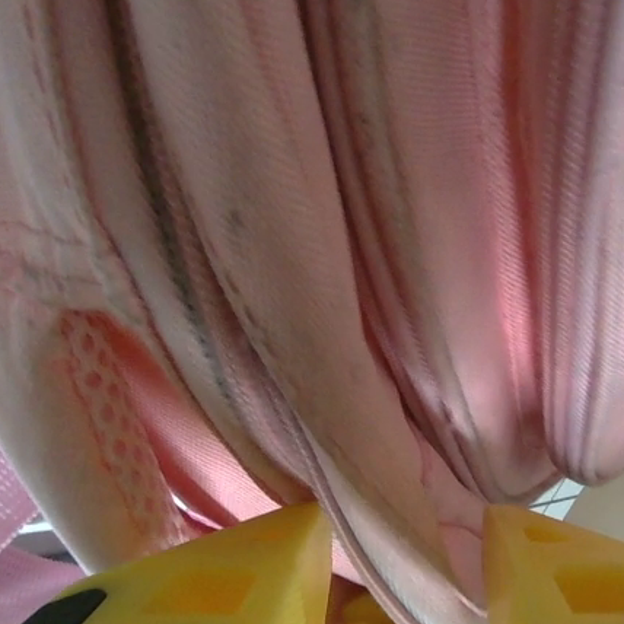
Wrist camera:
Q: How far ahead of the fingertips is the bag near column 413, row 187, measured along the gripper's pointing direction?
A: roughly 8 millimetres
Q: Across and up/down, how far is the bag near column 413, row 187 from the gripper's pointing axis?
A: right by 1 millimetre; up by 54 millimetres
